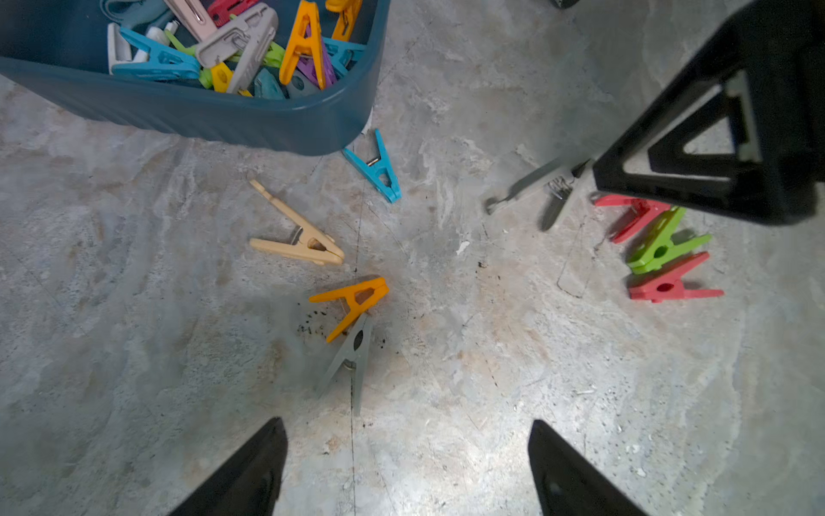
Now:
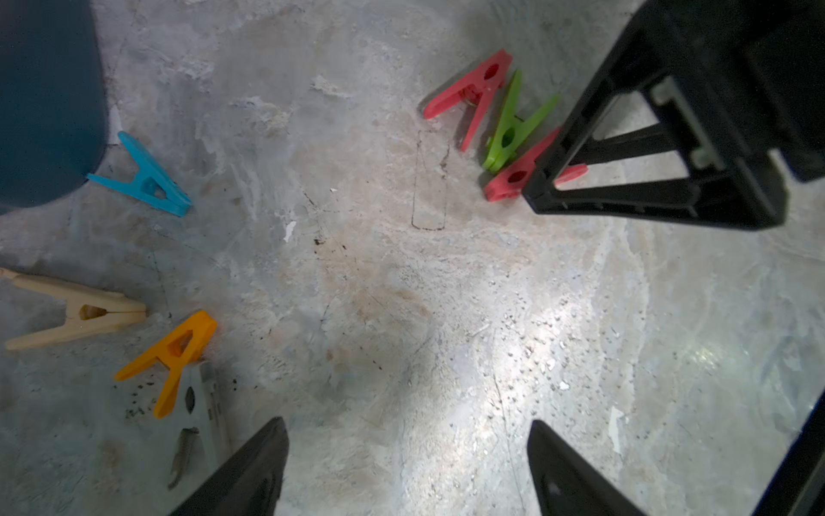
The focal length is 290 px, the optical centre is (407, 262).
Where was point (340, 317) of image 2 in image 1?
[478, 329]
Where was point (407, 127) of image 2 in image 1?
[577, 209]
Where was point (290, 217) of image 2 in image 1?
[466, 237]
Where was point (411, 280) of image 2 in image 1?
[542, 326]
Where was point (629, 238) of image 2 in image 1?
[735, 375]
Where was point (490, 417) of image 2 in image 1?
hidden
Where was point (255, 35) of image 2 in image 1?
[486, 97]
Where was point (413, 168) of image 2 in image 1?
[571, 241]
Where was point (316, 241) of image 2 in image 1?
[479, 264]
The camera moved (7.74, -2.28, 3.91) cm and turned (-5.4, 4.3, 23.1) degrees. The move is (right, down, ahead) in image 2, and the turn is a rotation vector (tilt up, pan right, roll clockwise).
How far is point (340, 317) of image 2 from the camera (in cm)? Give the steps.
Same point in image 1: (478, 329)
Lens distortion: small
Without the rotation = (478, 329) rotated by (5.4, -4.3, -23.1) degrees = (470, 273)
Parallax in x = 470 − 340 = 130 px
Pixels from centre = 470 − 407 = 63 px
Depth = (focal length × move right − pixels from centre × move ahead) / parallax = (290 × 7.74 − 63 × 3.91) / 130 = (2244.6 − 246.33) / 130 = 1998.27 / 130 = 15.4 cm
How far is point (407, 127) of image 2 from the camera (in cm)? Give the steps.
Same point in image 1: (577, 209)
Lens distortion: small, but non-square pixels can throw off triangulation
Depth by eye ≈ 16.6 cm
